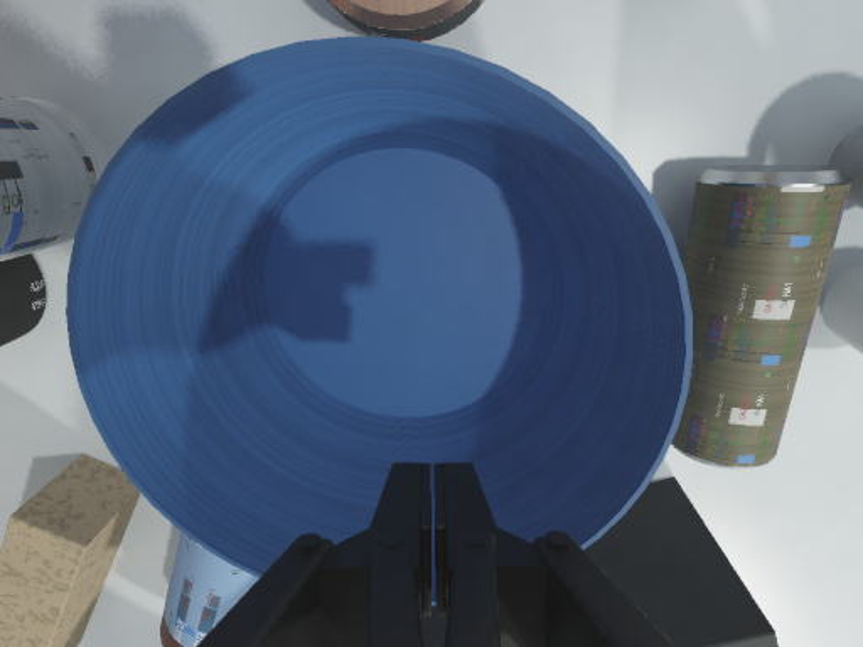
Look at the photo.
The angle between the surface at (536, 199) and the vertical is 24°.
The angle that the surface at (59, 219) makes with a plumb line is 0°.
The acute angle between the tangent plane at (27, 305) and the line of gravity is 0°.
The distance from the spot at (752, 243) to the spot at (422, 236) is 14.0cm.
